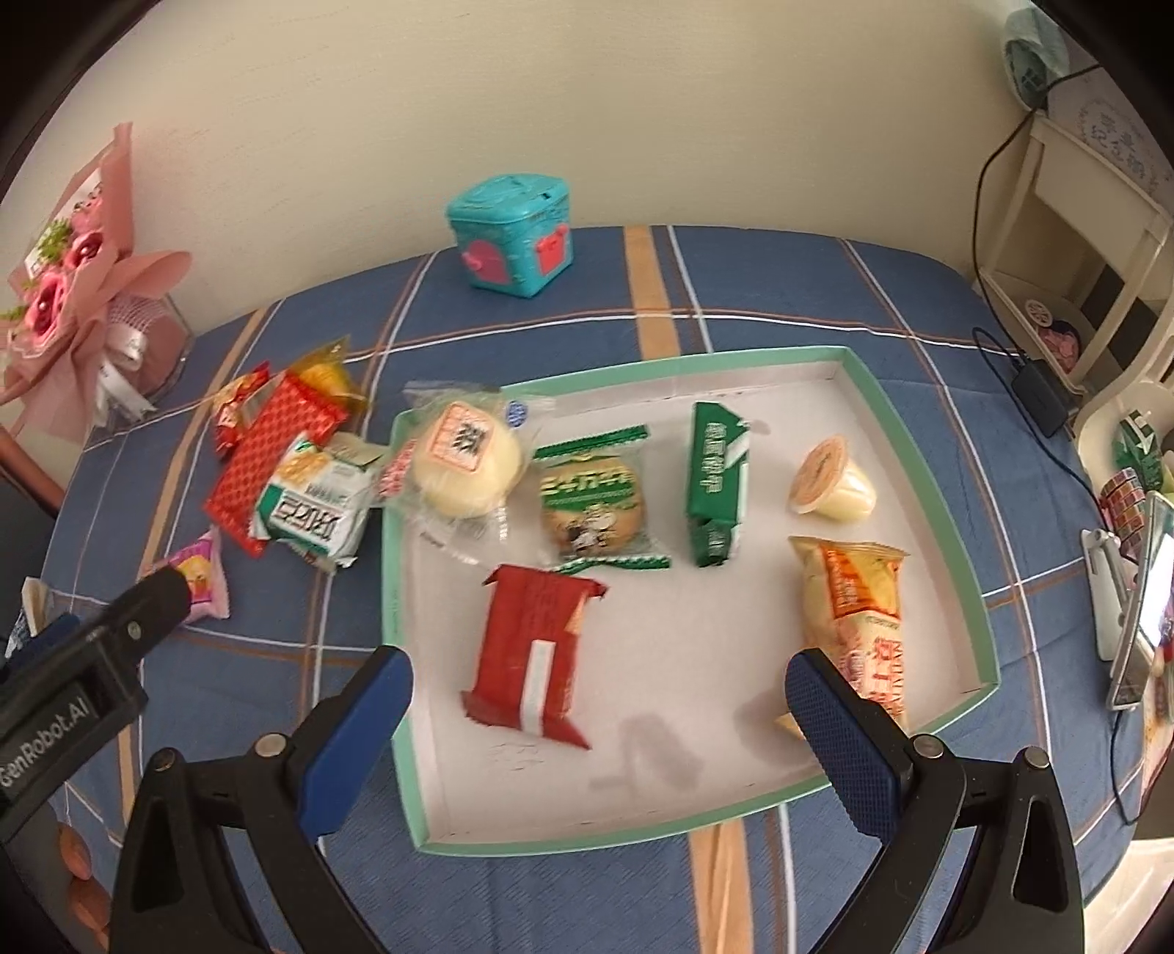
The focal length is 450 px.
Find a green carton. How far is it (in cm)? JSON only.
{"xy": [715, 483], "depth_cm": 18.9}
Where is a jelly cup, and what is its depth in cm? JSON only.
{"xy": [833, 481], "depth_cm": 19.4}
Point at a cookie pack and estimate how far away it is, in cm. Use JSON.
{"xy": [594, 500], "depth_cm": 21.4}
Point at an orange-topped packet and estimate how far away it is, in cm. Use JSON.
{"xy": [855, 609], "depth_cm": 16.5}
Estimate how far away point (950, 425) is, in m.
0.25
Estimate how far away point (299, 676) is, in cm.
20.3
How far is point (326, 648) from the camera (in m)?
0.21
